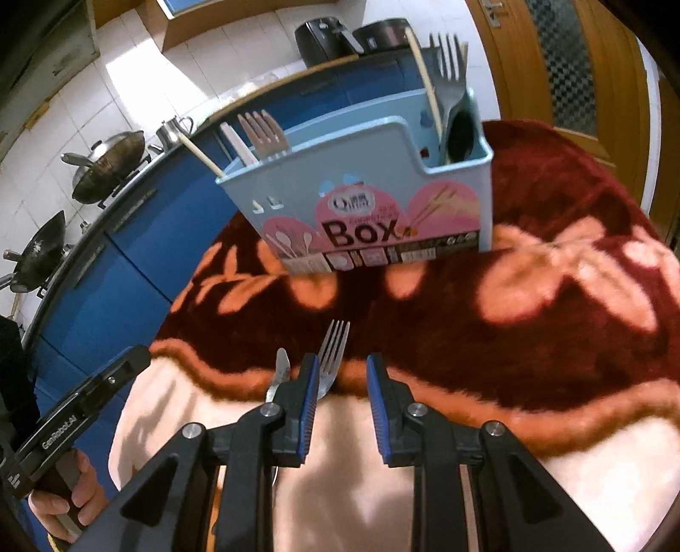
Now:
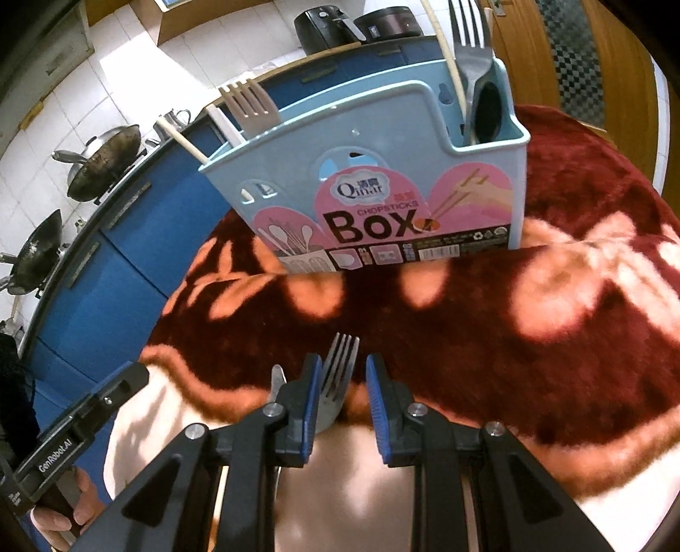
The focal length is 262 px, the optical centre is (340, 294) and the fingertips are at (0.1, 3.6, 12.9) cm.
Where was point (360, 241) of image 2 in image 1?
[352, 246]
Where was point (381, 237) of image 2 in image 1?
[369, 242]
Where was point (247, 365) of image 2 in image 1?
[255, 351]
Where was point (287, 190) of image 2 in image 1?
[291, 203]
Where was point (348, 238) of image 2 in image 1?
[342, 243]
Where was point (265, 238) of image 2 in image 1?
[271, 243]
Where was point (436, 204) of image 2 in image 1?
[414, 214]
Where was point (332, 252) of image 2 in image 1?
[328, 254]
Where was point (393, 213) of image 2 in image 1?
[378, 222]
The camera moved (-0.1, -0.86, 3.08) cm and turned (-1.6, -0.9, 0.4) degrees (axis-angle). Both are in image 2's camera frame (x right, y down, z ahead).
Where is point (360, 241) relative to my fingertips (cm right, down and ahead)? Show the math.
In image 1: (352, 246)
Lens distortion: small
With the camera's turn undone = (352, 246) rotated by (1.6, 0.9, -0.4) degrees = (356, 238)
Parallax in x = 356 - 360 = -4 px, too small to triangulate
Depth ≈ 15.7 cm
Right of the camera = (x - centre x) * depth / focal length = (360 - 340) * 15.7 / 262 = 1.2 cm
Down from the camera = (y - centre y) * depth / focal length = (241 - 294) * 15.7 / 262 = -3.2 cm
From the fingertips = (right, down, depth) - fingertips = (1.2, -3.2, 15.7) - (0.1, 3.6, 12.9) = (1.1, -6.8, 2.8) cm
If I closed now, would that point be between the fingertips? no
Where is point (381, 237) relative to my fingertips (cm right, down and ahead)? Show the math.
In image 1: (369, 242)
Lens distortion: small
With the camera's turn undone = (369, 242) rotated by (1.6, 0.9, -0.4) degrees = (373, 234)
Parallax in x = 373 - 381 = -8 px, too small to triangulate
Depth ≈ 15.1 cm
Right of the camera = (x - centre x) * depth / focal length = (381 - 340) * 15.1 / 262 = 2.4 cm
Down from the camera = (y - centre y) * depth / focal length = (237 - 294) * 15.1 / 262 = -3.3 cm
From the fingertips = (right, down, depth) - fingertips = (2.4, -3.3, 15.1) - (0.1, 3.6, 12.9) = (2.3, -6.9, 2.2) cm
If I closed now, would that point be between the fingertips? no
